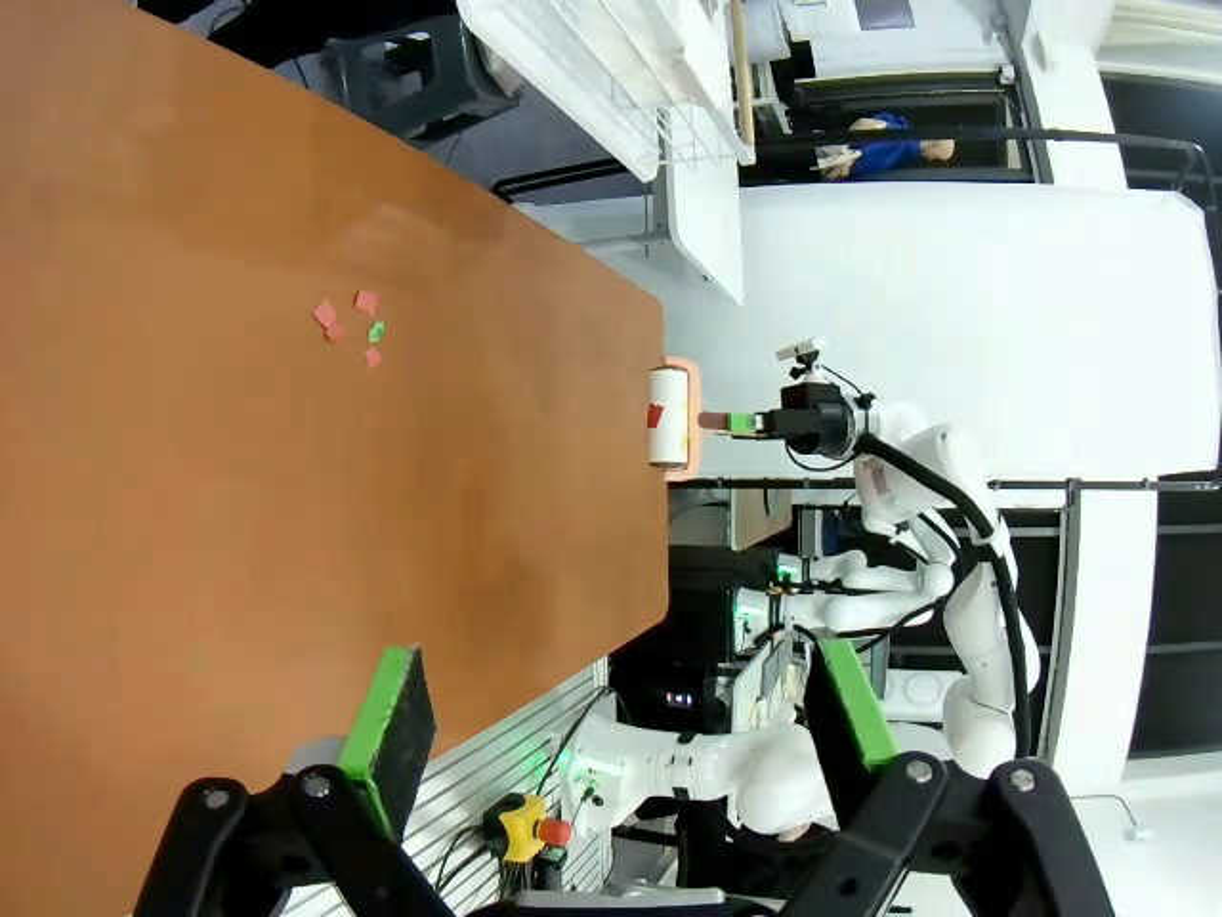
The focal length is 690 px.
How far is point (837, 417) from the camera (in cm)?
81.9
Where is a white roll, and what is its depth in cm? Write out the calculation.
Position in the image: (669, 383)
Edges: (668, 369), (668, 467)
Size in pixels = 467 - 369 = 98 px
Actual size ≈ 10.4 cm
Depth = focal length * actual size / size in pixels = 690 * 10.4 / 98 = 73.2 cm
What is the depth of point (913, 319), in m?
1.91
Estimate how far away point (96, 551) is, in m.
0.32
